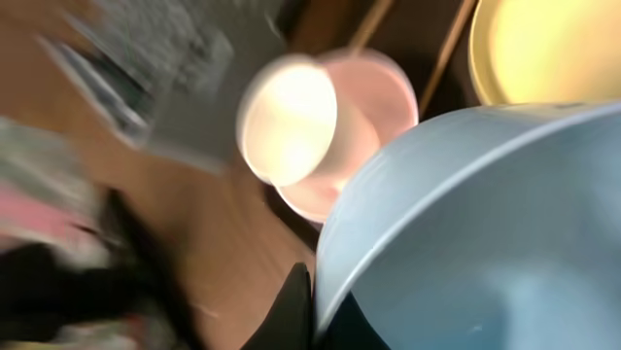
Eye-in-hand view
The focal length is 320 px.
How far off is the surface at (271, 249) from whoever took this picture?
309 mm
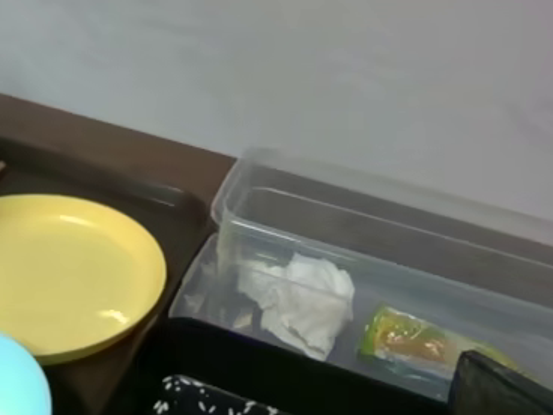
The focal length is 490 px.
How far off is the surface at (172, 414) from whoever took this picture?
274 mm
